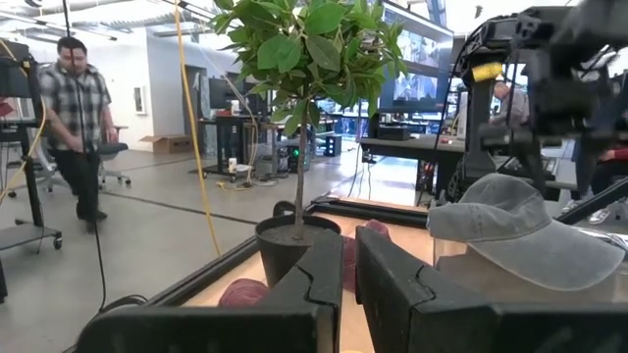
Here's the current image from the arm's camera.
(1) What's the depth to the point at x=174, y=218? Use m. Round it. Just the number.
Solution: 3.2
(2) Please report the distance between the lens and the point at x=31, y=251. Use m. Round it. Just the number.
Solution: 2.5
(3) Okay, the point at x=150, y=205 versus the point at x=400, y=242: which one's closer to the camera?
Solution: point at x=400, y=242
